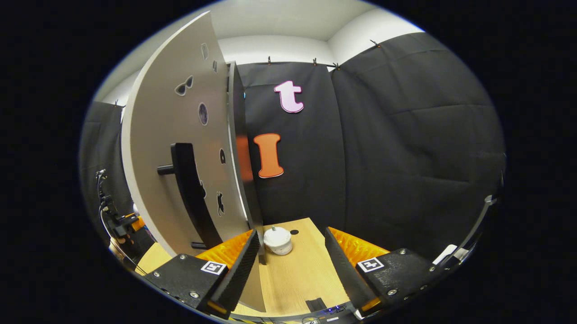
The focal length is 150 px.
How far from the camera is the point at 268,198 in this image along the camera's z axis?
28.1 cm

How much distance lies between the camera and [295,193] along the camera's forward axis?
0.29 metres

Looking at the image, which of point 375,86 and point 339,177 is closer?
point 375,86

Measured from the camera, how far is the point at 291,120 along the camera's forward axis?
27.2 centimetres

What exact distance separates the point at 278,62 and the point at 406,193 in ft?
1.30

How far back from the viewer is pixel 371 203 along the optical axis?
255 millimetres

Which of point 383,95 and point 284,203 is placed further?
point 284,203

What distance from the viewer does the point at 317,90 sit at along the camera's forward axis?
274 millimetres

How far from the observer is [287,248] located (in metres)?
0.18

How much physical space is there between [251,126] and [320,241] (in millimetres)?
265

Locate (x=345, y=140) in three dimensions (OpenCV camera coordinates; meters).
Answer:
(0.124, -0.063, 0.296)

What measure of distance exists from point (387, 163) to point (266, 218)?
0.891ft

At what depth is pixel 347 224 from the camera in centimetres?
31.5

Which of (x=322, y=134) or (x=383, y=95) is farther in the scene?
(x=322, y=134)

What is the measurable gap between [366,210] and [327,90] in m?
0.32

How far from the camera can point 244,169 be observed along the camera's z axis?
145 mm

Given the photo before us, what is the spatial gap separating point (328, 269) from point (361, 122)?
0.971 ft

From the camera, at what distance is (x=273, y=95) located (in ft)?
0.84

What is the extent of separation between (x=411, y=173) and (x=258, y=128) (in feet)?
0.95

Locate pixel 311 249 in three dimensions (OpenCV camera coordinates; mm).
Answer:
(34, 151, 188)

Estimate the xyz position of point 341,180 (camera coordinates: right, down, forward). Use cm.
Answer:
(11.7, 3.8, 30.5)
